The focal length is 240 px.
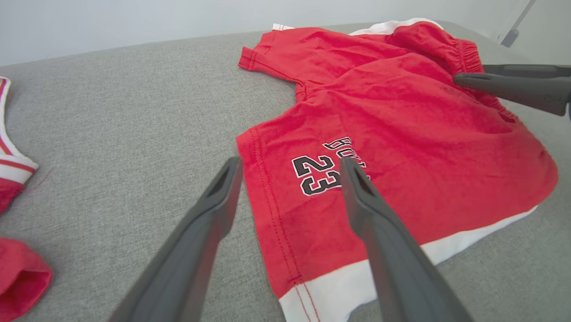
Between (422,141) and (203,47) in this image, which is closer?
(422,141)

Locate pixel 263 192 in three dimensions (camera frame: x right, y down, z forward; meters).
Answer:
(-0.016, 0.022, 0.170)

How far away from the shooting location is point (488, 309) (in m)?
0.155

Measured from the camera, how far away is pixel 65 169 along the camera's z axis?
165mm

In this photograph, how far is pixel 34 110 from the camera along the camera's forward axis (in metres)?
0.197

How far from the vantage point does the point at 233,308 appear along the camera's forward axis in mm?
134

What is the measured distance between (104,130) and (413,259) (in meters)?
0.228

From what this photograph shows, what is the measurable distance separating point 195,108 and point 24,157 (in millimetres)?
126

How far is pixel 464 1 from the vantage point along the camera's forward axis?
626 mm

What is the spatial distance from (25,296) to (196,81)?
0.205 meters

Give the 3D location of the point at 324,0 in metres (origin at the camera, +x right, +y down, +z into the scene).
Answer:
(0.083, -0.344, 0.494)

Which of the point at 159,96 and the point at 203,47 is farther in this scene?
the point at 203,47

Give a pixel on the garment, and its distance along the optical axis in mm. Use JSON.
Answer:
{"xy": [387, 130], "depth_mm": 206}

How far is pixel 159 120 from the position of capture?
0.205 meters

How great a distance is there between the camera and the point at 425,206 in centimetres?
17.8

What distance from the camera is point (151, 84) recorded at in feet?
0.769

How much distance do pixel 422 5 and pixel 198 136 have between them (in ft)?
2.261

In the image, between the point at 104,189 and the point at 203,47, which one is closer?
the point at 104,189
